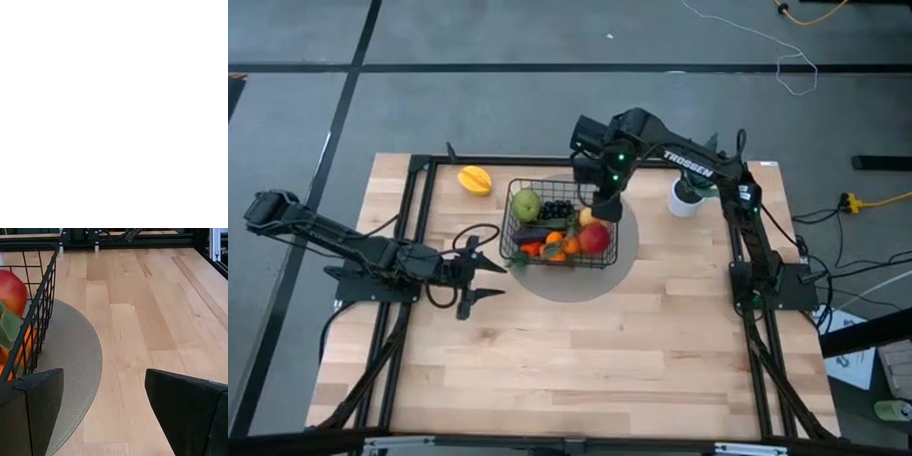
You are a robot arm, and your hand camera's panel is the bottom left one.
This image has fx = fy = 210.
| the spot at column 140, row 283 z distance from camera | 486 millimeters |
| straight-line distance the spot at column 140, row 283 to the spot at column 70, row 340 | 242 millimeters |
| the spot at column 149, row 356 camera distance | 320 millimeters |
| farther of the spot at column 179, row 325 and the spot at column 142, row 391 | the spot at column 179, row 325 |
